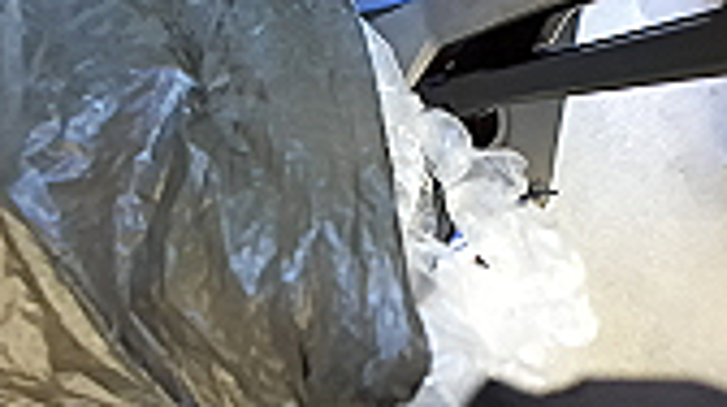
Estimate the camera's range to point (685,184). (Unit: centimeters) 116.6 centimeters
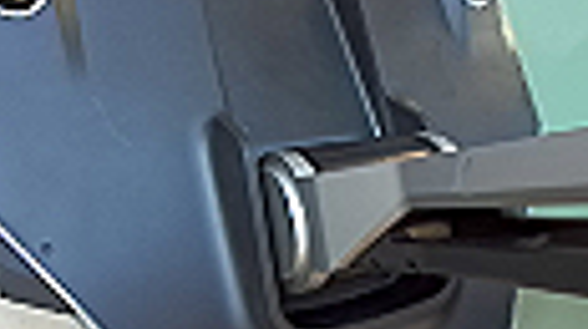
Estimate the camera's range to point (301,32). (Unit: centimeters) 55.1 centimeters
